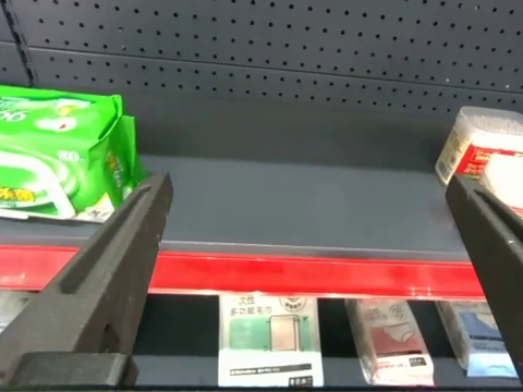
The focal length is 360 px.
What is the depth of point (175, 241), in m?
0.308
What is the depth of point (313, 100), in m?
0.532
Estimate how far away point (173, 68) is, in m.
0.490
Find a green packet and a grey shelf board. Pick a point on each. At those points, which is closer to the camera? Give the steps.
Green packet: at (37, 156), depth: about 25.3 cm
Grey shelf board: at (308, 181), depth: about 40.1 cm
Depths: 25.3 < 40.1
Closer to the camera: green packet
